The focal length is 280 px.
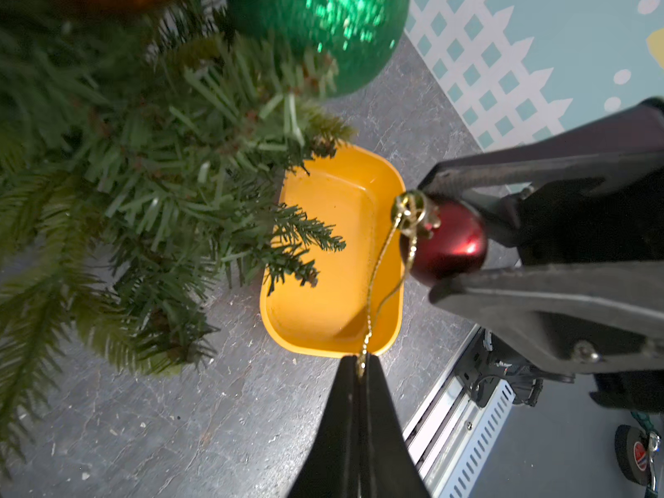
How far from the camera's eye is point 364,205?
1.398ft

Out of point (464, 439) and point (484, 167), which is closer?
point (484, 167)

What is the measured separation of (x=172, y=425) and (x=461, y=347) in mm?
386

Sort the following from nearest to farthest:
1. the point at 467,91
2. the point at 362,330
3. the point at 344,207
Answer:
1. the point at 362,330
2. the point at 344,207
3. the point at 467,91

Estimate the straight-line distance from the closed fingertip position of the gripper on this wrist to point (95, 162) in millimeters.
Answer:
128

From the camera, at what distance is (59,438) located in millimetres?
259

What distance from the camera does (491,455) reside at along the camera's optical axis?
1.293ft

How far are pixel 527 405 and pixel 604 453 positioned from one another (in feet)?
0.679

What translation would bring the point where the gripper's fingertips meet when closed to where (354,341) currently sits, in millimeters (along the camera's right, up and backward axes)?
(22, -63, -263)

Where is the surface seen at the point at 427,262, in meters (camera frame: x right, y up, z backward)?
(0.029, -0.004, -0.081)

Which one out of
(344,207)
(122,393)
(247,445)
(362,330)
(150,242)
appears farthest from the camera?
(344,207)

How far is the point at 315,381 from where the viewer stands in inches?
13.38

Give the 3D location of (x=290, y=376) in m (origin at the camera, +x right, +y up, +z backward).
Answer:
(-0.046, -0.138, -0.332)

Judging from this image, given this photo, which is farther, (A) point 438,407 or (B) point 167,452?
(A) point 438,407

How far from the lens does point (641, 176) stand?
0.267 ft

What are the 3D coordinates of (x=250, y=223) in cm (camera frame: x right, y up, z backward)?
(-3.3, 1.0, -11.8)

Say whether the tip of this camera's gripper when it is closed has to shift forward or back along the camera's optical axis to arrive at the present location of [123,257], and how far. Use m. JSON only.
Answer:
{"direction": "forward", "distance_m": 0.040}

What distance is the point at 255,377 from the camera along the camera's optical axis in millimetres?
320

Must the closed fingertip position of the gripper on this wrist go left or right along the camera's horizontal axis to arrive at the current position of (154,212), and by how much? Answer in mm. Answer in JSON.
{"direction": "left", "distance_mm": 81}

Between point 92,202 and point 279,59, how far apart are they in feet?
0.415

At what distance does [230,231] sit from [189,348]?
4.4 cm

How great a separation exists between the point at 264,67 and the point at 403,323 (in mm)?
377

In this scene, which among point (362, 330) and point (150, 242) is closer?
point (150, 242)

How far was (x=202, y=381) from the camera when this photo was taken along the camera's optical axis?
303 millimetres

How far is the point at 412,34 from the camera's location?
2.004 feet

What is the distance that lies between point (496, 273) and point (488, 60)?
0.631 metres

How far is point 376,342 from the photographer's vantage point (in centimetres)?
34.0
